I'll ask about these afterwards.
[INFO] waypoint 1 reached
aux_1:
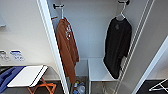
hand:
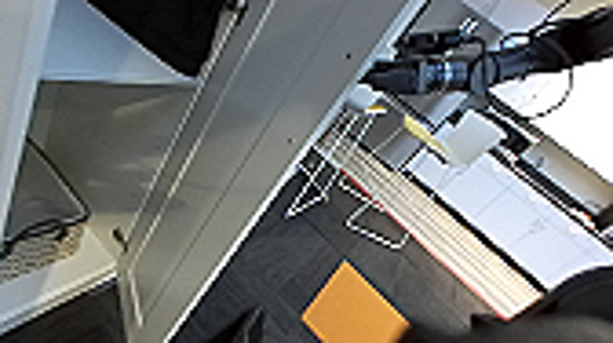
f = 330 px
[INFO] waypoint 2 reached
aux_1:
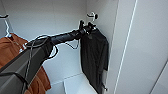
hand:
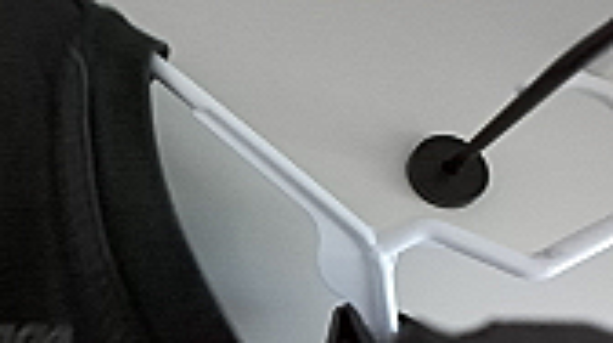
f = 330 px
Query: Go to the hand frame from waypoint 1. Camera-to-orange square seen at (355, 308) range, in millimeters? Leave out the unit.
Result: 1671
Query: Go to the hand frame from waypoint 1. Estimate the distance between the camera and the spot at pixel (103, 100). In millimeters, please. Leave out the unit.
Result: 912
